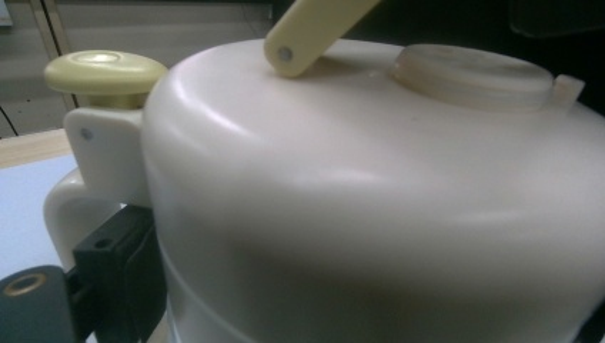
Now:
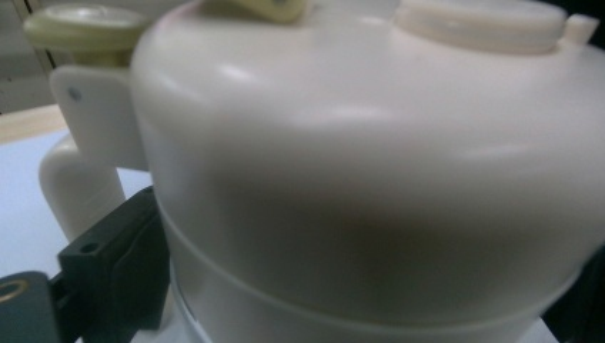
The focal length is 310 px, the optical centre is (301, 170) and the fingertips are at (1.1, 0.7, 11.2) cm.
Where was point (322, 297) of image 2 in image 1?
out of view
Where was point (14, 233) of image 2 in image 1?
[12, 257]
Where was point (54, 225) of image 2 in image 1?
[53, 254]
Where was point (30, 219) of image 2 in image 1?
[29, 243]
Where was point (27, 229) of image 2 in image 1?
[25, 253]
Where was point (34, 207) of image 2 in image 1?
[34, 232]
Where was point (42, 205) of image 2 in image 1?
[42, 233]
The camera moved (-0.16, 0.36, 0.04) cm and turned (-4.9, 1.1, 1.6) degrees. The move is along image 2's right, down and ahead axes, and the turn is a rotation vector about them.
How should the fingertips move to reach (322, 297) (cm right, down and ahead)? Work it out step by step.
In image 1: out of view, so can't triangulate
Depth ≈ 5.3 cm
Right of the camera = (x - centre x) * depth / focal length = (322 - 301) * 5.3 / 310 = 0.4 cm
Down from the camera = (y - centre y) * depth / focal length = (297 - 170) * 5.3 / 310 = 2.2 cm
From the fingertips = (right, down, depth) - fingertips = (0.4, 2.2, 5.3) - (1.1, 0.7, 11.2) = (-0.7, 1.5, -5.9) cm
Between the fingers? no
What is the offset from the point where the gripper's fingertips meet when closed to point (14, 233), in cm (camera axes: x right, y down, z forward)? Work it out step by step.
In image 1: (12, 257)
Lens distortion: small
With the camera's turn undone = (12, 257) rotated by (4.9, -1.1, -1.6) degrees = (9, 238)
Shift in x = 9 - 14 = -5 px, too small to triangulate
Depth ≈ 14.6 cm
Right of the camera = (x - centre x) * depth / focal length = (14 - 301) * 14.6 / 310 = -13.5 cm
Down from the camera = (y - centre y) * depth / focal length = (233 - 170) * 14.6 / 310 = 3.0 cm
From the fingertips = (right, down, depth) - fingertips = (-13.5, 3.0, 14.6) - (1.1, 0.7, 11.2) = (-14.6, 2.3, 3.4) cm
Between the fingers? no
